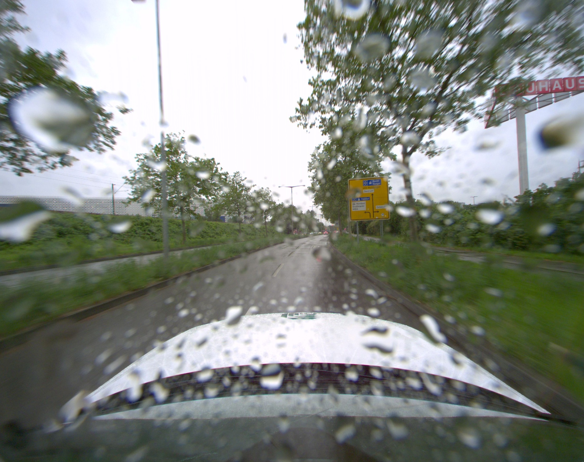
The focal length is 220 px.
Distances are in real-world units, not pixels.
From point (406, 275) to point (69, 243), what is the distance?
3693cm

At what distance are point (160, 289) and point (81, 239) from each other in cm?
3223

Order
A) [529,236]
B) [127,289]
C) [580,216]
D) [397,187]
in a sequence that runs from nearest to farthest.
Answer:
[127,289] < [580,216] < [529,236] < [397,187]

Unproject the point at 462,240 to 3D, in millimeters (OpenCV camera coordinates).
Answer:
(10981, 699, 14439)

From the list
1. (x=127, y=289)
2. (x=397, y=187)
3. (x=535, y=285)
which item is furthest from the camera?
(x=397, y=187)

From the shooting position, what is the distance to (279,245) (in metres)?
22.9

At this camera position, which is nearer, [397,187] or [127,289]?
[127,289]

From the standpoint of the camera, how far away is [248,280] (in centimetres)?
680

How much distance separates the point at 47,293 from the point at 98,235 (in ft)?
118

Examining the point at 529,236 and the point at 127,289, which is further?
the point at 529,236

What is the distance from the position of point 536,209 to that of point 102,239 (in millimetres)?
43854

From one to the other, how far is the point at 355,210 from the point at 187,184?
1474 centimetres

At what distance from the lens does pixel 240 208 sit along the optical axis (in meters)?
40.0

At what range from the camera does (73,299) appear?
13.6 feet

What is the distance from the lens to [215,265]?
967 centimetres

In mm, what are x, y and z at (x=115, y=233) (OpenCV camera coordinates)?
(-27515, 506, 33225)

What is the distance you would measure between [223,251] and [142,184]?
1743 centimetres

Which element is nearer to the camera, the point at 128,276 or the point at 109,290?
the point at 109,290

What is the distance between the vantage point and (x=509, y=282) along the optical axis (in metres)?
4.60

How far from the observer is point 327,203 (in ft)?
55.0

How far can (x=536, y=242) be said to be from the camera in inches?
425

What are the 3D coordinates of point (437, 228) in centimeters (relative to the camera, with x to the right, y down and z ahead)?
(1192, -13, 1842)

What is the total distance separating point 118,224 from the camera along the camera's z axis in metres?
35.9
